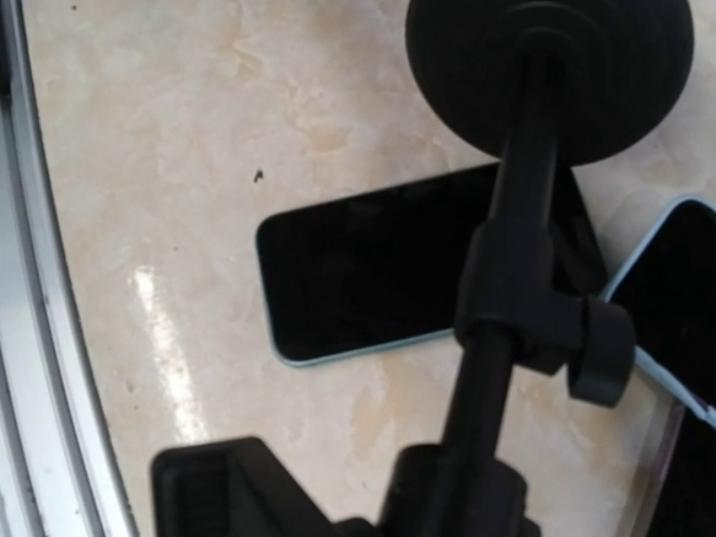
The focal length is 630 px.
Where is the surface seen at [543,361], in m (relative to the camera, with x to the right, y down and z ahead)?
(0.044, 0.022, 0.143)

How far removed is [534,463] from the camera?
0.25 metres

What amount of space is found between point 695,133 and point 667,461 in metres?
0.16

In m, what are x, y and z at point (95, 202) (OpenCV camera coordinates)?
(-0.131, -0.033, 0.297)

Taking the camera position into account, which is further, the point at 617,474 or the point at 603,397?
the point at 617,474

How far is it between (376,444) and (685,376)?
0.13m

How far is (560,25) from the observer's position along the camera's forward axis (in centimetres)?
21.0

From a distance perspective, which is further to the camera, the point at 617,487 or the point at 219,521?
the point at 617,487

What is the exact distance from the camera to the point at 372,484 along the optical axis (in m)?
0.25

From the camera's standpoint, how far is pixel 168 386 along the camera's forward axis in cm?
26.7

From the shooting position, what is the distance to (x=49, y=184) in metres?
0.30

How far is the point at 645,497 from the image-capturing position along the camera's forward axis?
9.29 inches

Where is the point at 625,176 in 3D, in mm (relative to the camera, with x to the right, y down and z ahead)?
(125, -43, 279)

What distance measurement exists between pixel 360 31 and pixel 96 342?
203 millimetres

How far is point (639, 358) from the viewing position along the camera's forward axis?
0.766ft

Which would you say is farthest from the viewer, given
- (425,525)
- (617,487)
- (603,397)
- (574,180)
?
(574,180)

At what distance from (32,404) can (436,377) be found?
0.18 meters

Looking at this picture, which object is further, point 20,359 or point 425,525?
point 20,359

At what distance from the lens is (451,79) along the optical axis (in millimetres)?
241

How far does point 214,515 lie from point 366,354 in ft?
0.50

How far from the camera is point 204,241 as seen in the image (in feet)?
0.94

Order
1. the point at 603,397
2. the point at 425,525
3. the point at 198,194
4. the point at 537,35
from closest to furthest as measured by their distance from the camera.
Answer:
the point at 425,525, the point at 603,397, the point at 537,35, the point at 198,194
